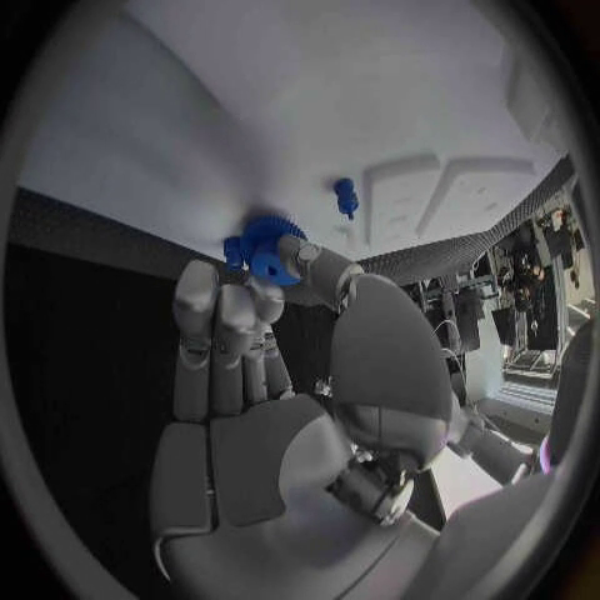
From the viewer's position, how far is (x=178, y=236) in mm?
122

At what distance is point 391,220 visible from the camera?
13.4 centimetres

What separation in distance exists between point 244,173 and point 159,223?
7.8cm

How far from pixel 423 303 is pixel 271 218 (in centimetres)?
117.4

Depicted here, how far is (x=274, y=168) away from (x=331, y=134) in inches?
1.38

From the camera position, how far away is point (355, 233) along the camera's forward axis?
169 mm

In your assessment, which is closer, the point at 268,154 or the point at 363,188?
the point at 268,154

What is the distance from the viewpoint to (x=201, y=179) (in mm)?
79

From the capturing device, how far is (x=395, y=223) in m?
0.14

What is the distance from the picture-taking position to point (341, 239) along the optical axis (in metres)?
0.18

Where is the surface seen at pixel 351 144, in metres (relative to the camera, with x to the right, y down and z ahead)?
(0.031, -0.067, 0.073)

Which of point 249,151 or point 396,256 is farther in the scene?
point 396,256

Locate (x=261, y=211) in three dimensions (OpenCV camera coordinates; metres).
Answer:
(-0.025, -0.053, 0.120)

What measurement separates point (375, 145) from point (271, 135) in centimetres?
5.7

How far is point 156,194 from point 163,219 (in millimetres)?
25

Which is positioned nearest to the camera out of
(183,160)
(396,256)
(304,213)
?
(183,160)

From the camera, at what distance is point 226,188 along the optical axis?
3.58 inches

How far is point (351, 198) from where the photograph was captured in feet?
0.31

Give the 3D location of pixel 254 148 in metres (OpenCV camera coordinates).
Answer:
(-0.020, -0.061, 0.070)

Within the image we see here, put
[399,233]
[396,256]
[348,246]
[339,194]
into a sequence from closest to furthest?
1. [339,194]
2. [399,233]
3. [348,246]
4. [396,256]

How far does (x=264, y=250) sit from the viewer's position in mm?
123

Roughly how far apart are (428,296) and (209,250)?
1.31 metres

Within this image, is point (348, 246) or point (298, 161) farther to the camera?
point (348, 246)
